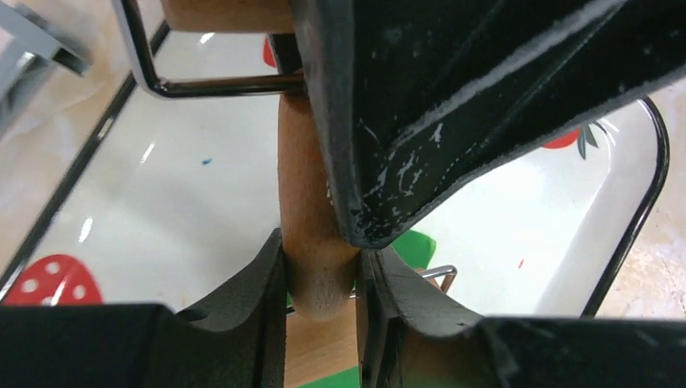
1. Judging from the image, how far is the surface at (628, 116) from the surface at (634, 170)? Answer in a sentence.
The surface at (628, 116) and the surface at (634, 170) sit about 1.2 inches from each other.
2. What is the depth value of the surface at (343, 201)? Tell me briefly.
The depth of the surface at (343, 201) is 3.0 inches.
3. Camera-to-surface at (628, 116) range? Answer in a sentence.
The camera is separated from the surface at (628, 116) by 9.6 inches.
